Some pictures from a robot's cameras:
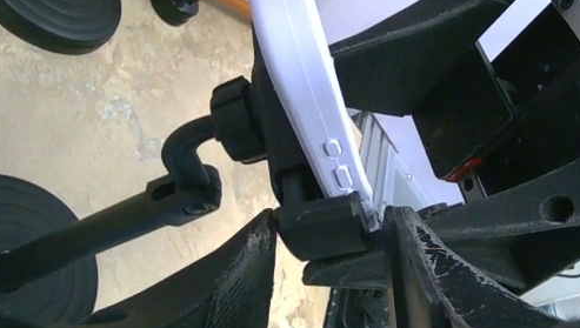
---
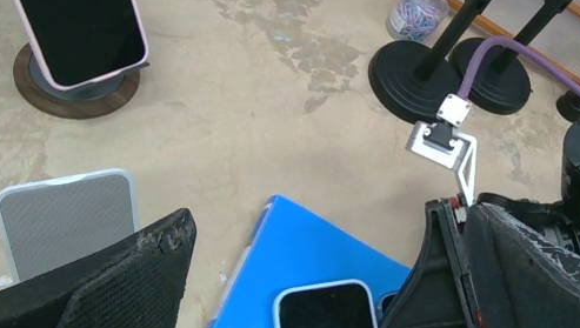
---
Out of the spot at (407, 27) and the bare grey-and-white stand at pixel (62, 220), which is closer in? bare grey-and-white stand at pixel (62, 220)
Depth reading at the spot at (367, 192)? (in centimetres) 47.4
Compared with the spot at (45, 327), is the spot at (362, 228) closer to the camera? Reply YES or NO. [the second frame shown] NO
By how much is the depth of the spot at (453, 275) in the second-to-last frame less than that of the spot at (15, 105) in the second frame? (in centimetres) 33.7
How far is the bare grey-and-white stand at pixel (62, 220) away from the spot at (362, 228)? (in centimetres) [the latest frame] 24.9
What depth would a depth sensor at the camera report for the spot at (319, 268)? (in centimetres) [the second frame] 41.3
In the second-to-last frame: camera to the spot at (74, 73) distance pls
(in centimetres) 38.0
